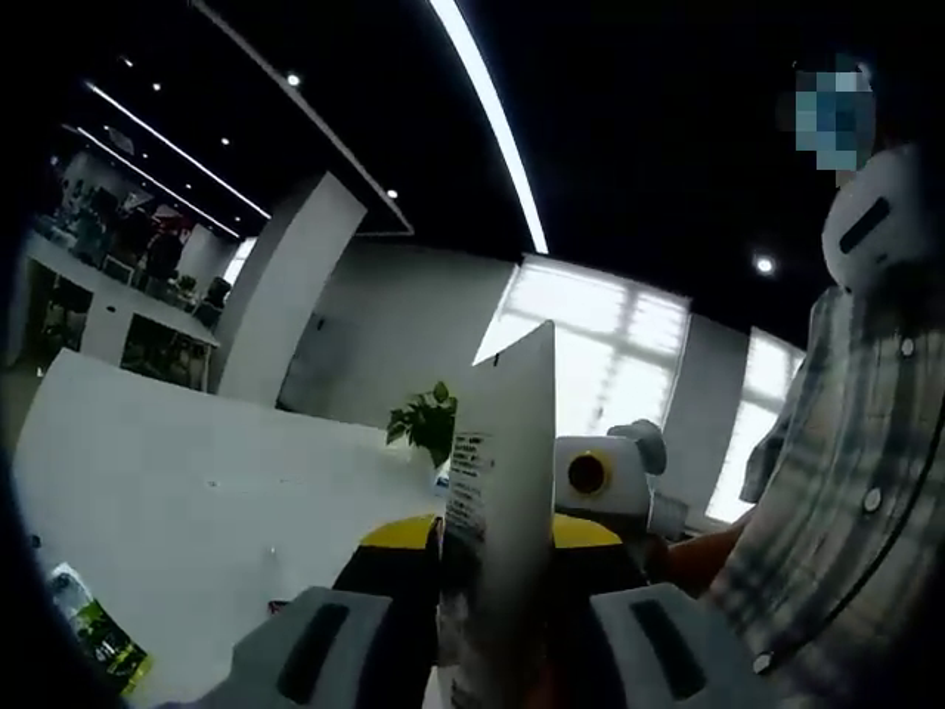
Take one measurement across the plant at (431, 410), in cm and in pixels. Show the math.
Actual size ≈ 27.8 cm
Opposite edges: (414, 445), (445, 384)
Size in the image = √((445 − 414)² + (445 − 384)²) = 68 px
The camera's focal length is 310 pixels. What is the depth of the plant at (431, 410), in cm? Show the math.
Distance = focal length × actual size ÷ size in the image = 310 × 27.8 ÷ 68 = 126.7 cm
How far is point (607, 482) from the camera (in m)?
0.163
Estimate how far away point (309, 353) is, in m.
3.312
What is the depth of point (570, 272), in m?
2.839
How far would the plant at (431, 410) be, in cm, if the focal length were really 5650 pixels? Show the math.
Distance = focal length × actual size ÷ size in the image = 5650 × 27.8 ÷ 68 = 2309.9 cm
